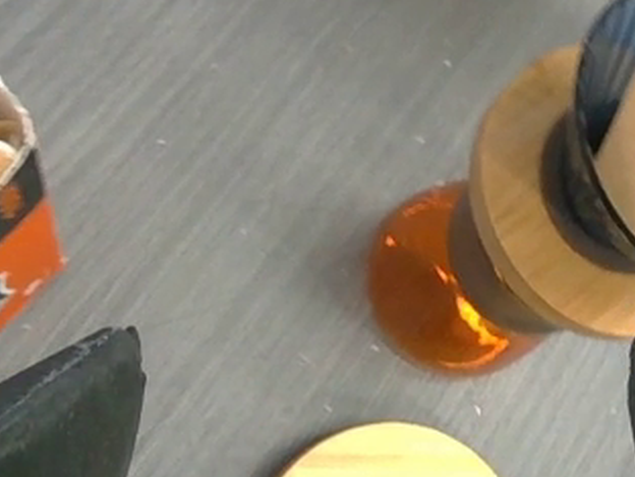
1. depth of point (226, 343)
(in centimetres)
Its depth is about 38.2 centimeters.
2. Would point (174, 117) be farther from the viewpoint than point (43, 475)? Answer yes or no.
yes
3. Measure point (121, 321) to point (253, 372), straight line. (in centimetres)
5.9 centimeters or so.
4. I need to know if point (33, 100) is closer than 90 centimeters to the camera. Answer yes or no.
yes
